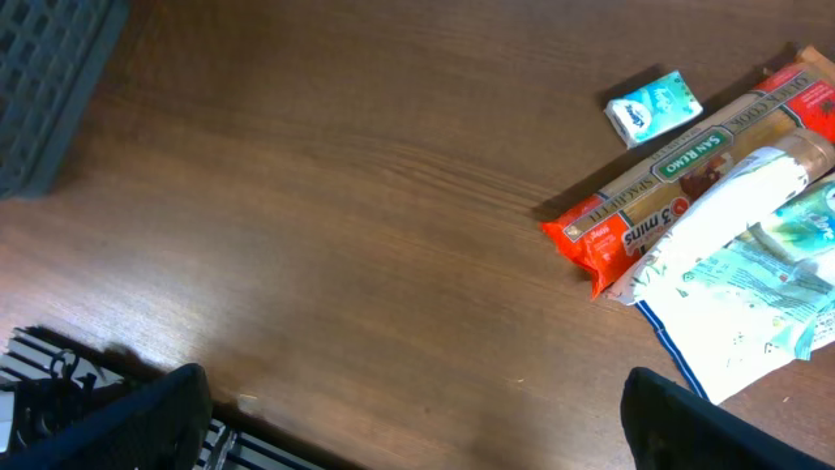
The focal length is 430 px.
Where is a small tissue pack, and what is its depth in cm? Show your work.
Location: (654, 107)
Edge pixels: (642, 86), (664, 132)
Span in pixels = sqrt((664 - 642)**2 + (132 - 86)**2) = 51 px
True span ~ 5.3 cm
Depth = focal length * true span / span in pixels = 430 * 5.3 / 51 = 44.7 cm
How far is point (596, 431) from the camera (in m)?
0.42
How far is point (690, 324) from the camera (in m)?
0.40
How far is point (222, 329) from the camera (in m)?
0.51
